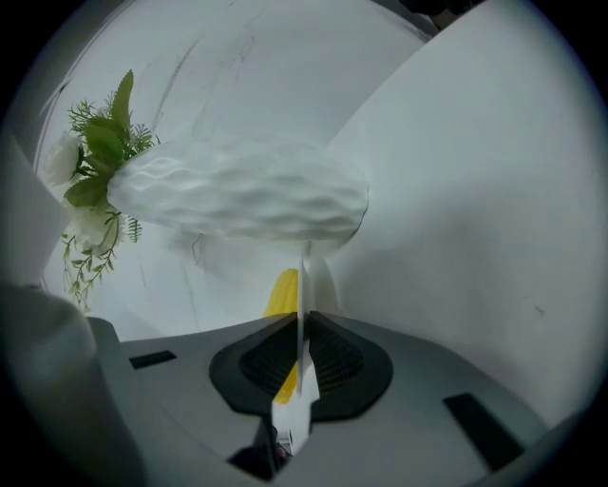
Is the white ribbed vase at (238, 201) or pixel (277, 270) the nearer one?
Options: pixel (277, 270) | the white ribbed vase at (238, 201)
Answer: the white ribbed vase at (238, 201)
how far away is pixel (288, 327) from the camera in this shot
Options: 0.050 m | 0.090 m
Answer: 0.090 m
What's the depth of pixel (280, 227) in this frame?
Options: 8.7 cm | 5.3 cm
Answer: 8.7 cm
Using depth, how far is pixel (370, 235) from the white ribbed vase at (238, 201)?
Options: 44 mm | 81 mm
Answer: 81 mm
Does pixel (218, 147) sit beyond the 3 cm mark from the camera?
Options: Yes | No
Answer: Yes
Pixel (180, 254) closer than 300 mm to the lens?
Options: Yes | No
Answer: Yes
